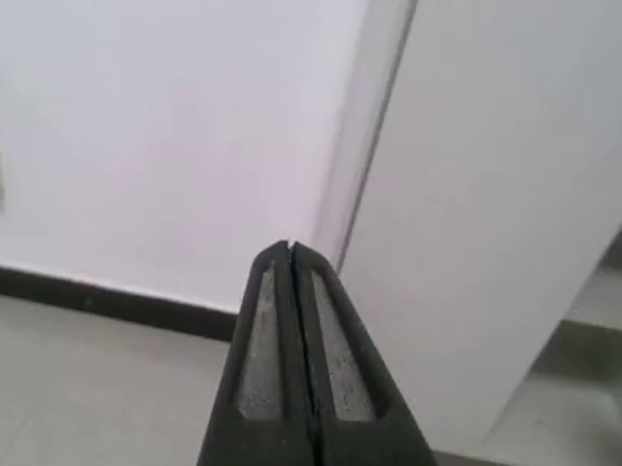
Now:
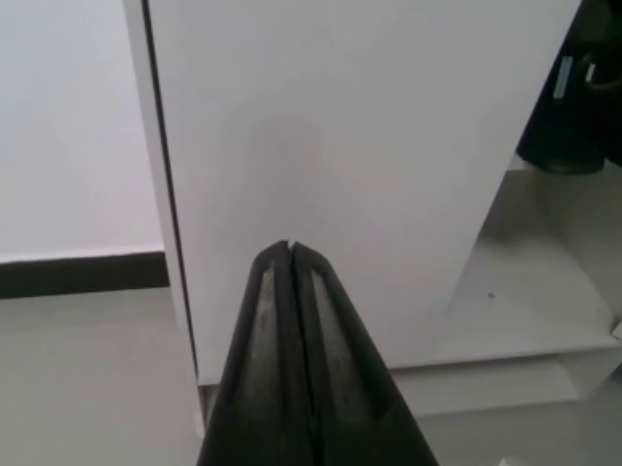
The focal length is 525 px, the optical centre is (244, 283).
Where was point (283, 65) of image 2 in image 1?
[437, 220]
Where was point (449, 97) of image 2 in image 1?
[536, 263]
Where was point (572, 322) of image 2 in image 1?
[605, 460]
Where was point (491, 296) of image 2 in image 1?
[539, 421]
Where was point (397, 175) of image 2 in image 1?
[490, 304]
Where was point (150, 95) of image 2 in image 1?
[353, 219]
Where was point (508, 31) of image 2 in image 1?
[581, 233]
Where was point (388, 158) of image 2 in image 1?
[487, 291]
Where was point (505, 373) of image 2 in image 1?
out of view
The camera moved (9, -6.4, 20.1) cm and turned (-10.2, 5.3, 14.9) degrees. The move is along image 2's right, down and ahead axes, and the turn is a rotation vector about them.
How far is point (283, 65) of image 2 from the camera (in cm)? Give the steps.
Match in image 1: (437, 220)
Lens distortion: small
With the camera's turn undone = (437, 220) rotated by (10.2, -5.3, -14.9) degrees = (356, 83)
Disparity in x = 356 − 283 = 73 px
Pixels from centre = 356 − 244 = 112 px
Depth = (focal length × move right − pixels from centre × move ahead) / disparity = (525 × 9 − 112 × 20.1) / 73 = (4725 − 2251.2) / 73 = 2473.8 / 73 = 33.9 cm
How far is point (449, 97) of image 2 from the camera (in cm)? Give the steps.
Match in image 1: (536, 263)
Lens distortion: small
With the camera's turn undone = (536, 263) rotated by (10.2, -5.3, -14.9) degrees = (458, 103)
Disparity in x = 458 − 449 = 9 px, too small to triangulate
Estimated depth ≈ 35.9 cm
